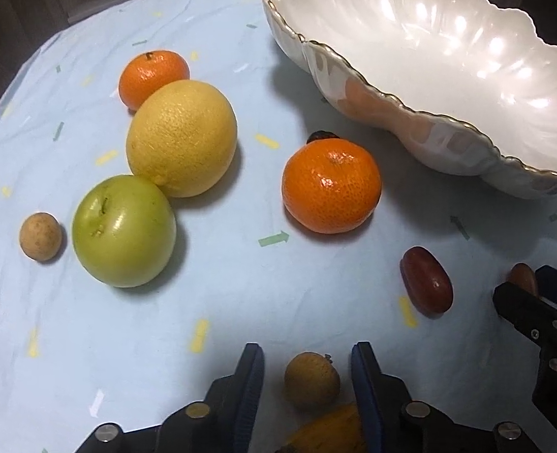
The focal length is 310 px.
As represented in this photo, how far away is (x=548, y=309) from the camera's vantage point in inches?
3.86

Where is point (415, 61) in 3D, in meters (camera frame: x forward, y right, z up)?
(0.217, 0.108, 0.142)

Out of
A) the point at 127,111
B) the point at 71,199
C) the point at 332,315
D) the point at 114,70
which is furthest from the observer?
the point at 114,70

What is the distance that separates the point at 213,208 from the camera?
0.517ft

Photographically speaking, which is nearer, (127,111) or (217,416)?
(217,416)

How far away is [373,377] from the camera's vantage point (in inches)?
3.28

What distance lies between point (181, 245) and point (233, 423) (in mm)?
100

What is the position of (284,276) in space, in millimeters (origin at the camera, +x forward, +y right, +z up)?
(142, 3, -23)

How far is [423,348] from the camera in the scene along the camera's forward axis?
0.126 m

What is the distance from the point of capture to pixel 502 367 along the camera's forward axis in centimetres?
11.8

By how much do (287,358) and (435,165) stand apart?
112mm

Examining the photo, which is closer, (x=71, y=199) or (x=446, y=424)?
(x=446, y=424)

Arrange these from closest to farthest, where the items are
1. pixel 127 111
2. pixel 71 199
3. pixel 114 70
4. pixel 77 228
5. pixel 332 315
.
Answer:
pixel 77 228, pixel 332 315, pixel 71 199, pixel 127 111, pixel 114 70

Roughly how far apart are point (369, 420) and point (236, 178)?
13.2 centimetres

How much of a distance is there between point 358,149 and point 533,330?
115 mm

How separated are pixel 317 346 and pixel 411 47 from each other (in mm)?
259

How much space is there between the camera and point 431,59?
0.729ft

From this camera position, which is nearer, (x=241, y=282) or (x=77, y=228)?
(x=77, y=228)

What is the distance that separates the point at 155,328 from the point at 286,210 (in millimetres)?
86

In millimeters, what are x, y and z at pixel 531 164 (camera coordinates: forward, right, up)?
(166, 176, 53)

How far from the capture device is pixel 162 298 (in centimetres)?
13.6

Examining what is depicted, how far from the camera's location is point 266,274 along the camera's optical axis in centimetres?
14.2

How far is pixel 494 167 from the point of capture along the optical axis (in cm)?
11.1
